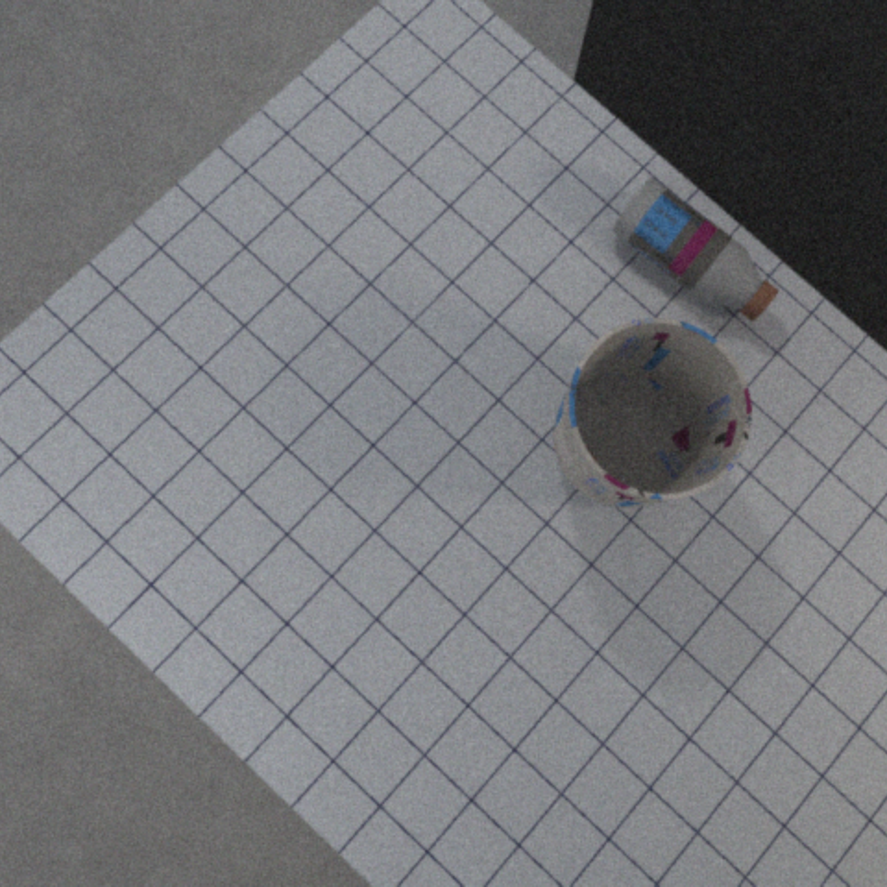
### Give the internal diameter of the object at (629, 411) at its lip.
11.0 cm

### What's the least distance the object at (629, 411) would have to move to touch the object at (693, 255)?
6.6 cm

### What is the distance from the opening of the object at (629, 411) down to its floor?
10.6 cm

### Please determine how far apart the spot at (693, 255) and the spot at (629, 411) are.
12.4 cm

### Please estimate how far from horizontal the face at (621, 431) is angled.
0 deg

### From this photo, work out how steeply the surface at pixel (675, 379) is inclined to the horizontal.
87 deg

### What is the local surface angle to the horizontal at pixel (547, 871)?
0 deg

